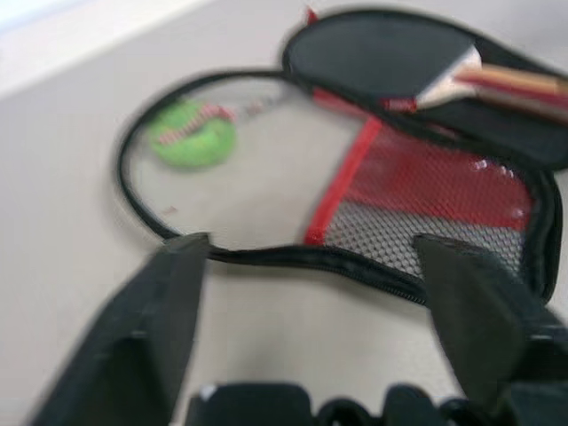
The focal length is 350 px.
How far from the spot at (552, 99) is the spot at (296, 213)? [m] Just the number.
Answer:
0.193
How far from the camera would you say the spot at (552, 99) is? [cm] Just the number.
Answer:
23.6
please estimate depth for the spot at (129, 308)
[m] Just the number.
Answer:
0.065
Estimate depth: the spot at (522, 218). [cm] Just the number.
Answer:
19.4
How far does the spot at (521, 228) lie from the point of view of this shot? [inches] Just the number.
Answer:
7.5
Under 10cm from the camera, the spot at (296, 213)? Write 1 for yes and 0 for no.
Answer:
0
